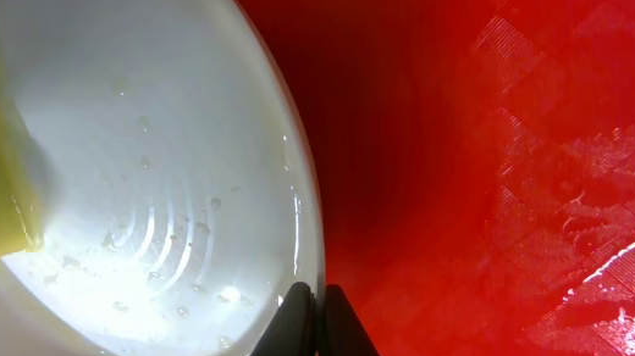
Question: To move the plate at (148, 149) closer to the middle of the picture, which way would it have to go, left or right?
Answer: Right

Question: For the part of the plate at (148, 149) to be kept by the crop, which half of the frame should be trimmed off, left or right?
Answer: Right

